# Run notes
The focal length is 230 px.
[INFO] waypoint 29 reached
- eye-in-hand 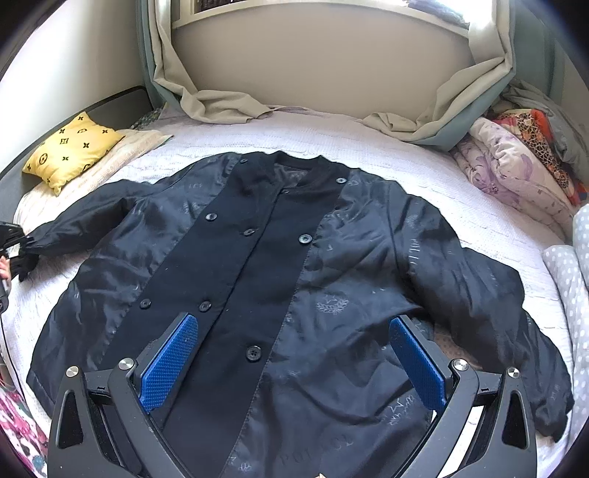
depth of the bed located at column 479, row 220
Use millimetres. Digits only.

358

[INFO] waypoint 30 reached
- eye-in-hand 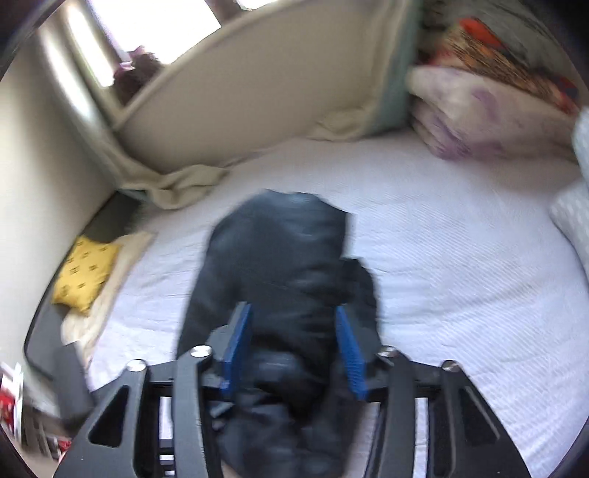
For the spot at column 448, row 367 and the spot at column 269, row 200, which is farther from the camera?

spot at column 269, row 200

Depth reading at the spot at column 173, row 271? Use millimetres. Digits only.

560

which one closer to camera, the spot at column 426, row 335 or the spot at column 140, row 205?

spot at column 426, row 335

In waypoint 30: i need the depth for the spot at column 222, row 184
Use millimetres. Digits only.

786

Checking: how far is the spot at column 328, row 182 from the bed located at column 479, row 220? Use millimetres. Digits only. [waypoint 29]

338

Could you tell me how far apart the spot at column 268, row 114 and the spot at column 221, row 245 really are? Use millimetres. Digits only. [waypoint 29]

695

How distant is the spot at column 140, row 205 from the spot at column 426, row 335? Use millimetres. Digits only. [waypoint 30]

1390

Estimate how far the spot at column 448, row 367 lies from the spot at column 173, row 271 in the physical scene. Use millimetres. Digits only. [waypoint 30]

626

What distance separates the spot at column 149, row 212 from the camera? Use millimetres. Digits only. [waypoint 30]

999

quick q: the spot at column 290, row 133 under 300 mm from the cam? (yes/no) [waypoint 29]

No.

